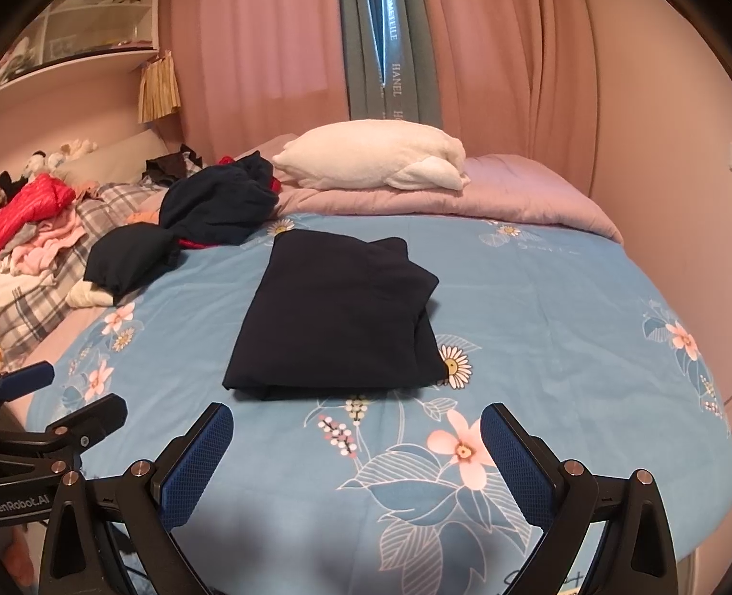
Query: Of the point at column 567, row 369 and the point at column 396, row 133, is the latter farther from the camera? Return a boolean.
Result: True
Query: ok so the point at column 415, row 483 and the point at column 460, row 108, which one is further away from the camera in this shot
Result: The point at column 460, row 108.
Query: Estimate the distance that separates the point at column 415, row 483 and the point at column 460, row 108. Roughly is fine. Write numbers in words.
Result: Fifty-six inches.
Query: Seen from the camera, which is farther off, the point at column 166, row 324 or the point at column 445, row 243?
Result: The point at column 445, row 243.
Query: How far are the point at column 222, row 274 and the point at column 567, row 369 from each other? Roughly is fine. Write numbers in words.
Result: Twenty-six inches.
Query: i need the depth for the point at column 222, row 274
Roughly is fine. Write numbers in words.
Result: Twenty-three inches.
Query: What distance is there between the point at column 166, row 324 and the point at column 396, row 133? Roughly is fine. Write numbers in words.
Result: Twenty-eight inches.
